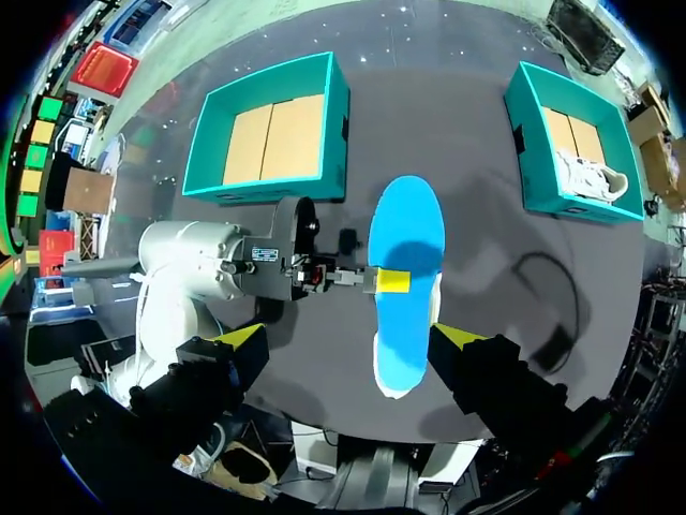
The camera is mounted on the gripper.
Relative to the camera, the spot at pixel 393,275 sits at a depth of 8.8 in.
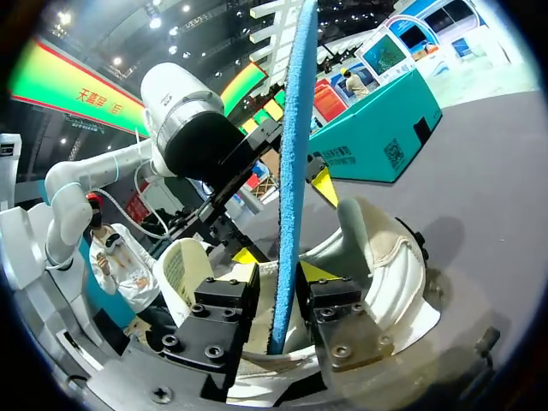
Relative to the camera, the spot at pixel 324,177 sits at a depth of 6.2 in.
